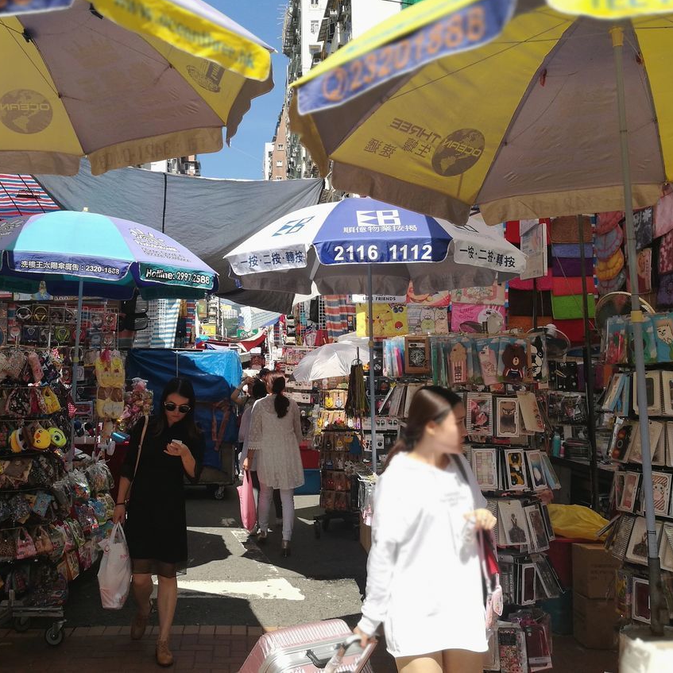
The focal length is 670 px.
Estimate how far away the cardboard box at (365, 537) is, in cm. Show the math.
Edge pixels: (365, 524), (365, 552)
Actual size ≈ 25.1 cm
Size in pixels = 552 - 524 = 28 px
Depth = focal length * actual size / size in pixels = 670 * 25.1 / 28 = 600.6 cm
